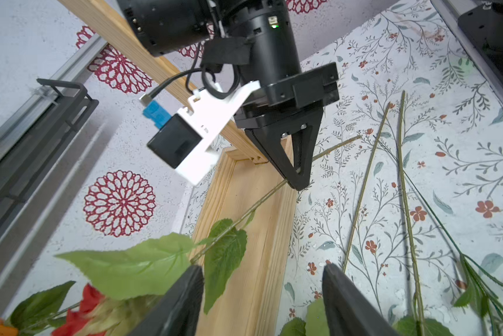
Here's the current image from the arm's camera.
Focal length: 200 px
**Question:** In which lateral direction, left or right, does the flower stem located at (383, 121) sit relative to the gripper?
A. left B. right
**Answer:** B

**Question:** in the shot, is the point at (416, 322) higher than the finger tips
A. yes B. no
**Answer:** B

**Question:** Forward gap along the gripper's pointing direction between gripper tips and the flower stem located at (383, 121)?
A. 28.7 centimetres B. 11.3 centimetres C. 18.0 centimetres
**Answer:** A

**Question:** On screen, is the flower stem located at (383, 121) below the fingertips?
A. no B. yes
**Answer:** A

